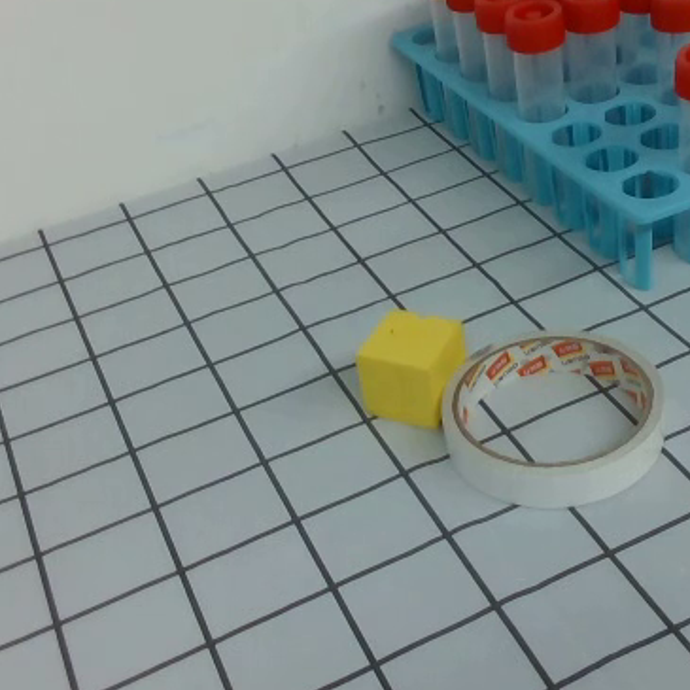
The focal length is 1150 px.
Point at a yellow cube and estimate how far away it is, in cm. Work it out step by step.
Location: (411, 354)
Endpoints: (396, 418), (420, 317)
Size in pixels = √((420 - 396)² + (418 - 317)²) = 104 px
True size ≈ 4.5 cm
Distance from the camera = focal length · true size / size in pixels = 1150 · 4.5 / 104 = 49.8 cm
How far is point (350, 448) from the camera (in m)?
0.490
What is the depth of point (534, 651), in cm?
39.6
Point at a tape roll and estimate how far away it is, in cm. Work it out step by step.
Location: (566, 484)
Endpoints: (443, 419), (660, 419)
Size in pixels = 660 - 443 = 217 px
True size ≈ 8.8 cm
Distance from the camera = focal length · true size / size in pixels = 1150 · 8.8 / 217 = 46.6 cm
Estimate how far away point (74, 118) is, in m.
0.643
